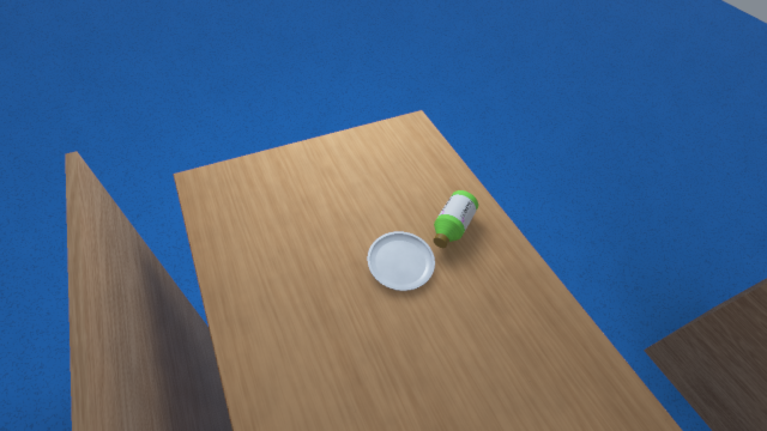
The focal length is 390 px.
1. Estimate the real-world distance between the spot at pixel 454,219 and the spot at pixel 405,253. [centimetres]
12.1 centimetres
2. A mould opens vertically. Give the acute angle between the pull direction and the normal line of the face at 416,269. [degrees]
0°
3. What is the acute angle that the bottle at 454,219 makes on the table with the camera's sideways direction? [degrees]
60°
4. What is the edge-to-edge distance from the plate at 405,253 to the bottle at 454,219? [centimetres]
1.3 centimetres
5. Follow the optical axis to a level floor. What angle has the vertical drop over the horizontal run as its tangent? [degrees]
53°
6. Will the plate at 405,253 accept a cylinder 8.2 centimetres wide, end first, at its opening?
yes
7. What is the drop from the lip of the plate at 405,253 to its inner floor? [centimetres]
0.9 centimetres
